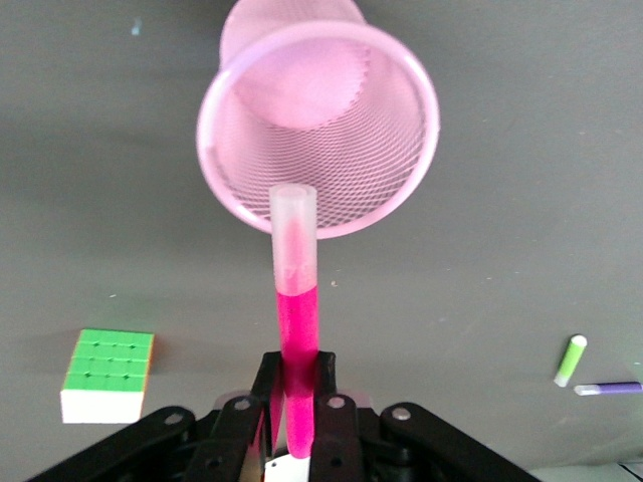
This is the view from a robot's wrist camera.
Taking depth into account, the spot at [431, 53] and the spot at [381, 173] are 4 inches apart.
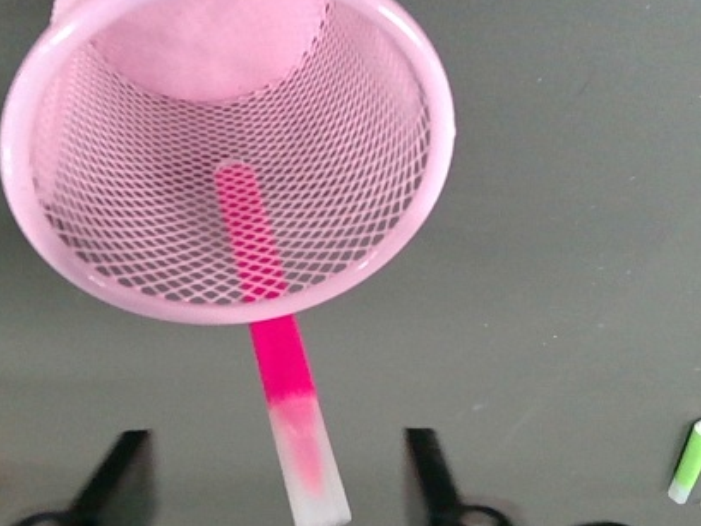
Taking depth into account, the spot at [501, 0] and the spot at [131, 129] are 5 inches apart.
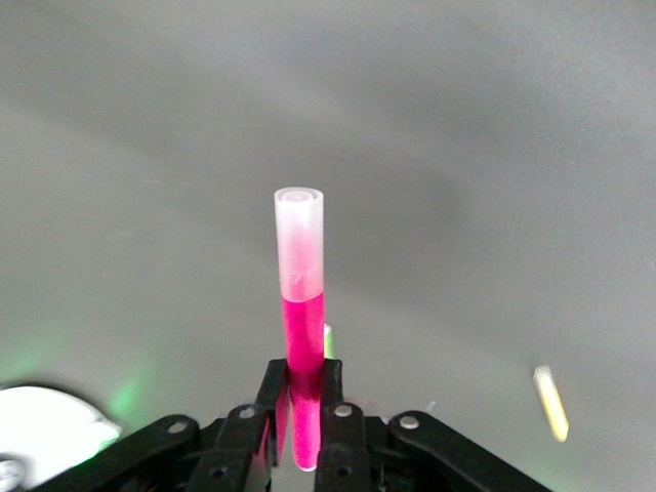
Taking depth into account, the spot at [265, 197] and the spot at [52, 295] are 12 inches apart.
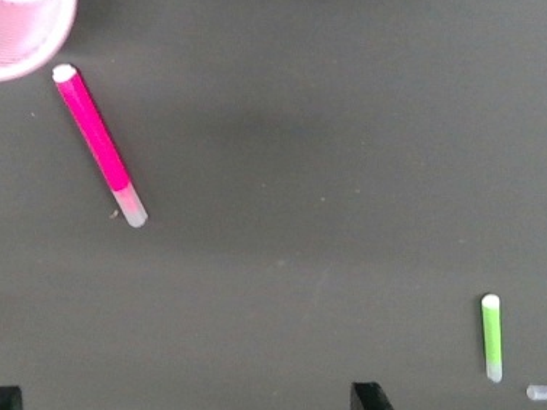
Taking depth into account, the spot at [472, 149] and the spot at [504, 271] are 6 inches apart.
